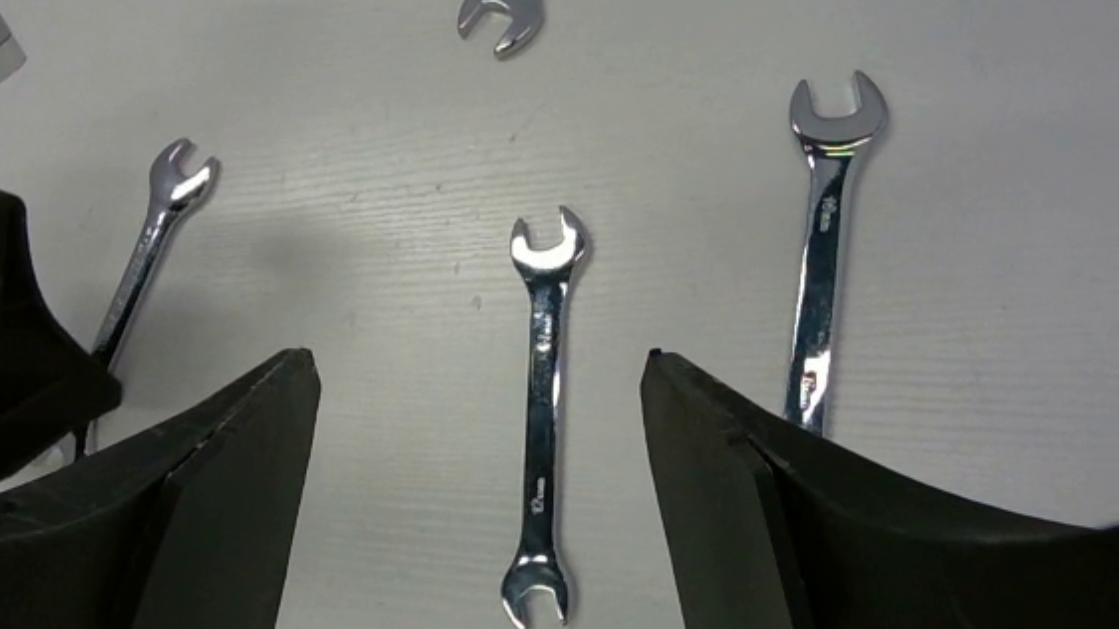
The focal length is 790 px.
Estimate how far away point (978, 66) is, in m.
0.270
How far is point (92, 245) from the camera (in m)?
0.352
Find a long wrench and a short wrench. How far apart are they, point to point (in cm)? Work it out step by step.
Long wrench: pixel (821, 263), depth ≈ 26.7 cm
Short wrench: pixel (538, 422), depth ≈ 27.9 cm
Gap across the image ≈ 11.1 cm
Depth gap = 27.9 - 26.7 = 1.2 cm
Straight-line distance = sqrt(gap across the image^2 + depth gap^2) = sqrt(11.1^2 + 1.2^2) = 11.2 cm
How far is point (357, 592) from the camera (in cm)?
28.3
